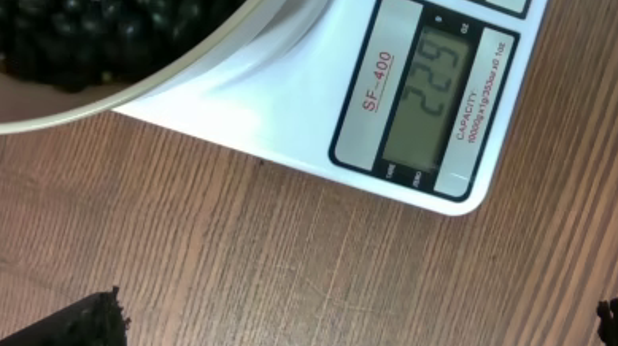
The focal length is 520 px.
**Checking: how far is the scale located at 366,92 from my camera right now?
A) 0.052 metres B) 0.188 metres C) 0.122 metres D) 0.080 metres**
B) 0.188 metres

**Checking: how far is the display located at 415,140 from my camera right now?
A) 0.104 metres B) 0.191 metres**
B) 0.191 metres

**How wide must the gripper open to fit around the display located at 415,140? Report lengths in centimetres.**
1.9 centimetres

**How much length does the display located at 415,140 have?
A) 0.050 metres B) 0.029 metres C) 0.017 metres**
A) 0.050 metres

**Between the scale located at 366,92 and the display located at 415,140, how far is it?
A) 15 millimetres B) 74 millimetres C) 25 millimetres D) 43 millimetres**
C) 25 millimetres

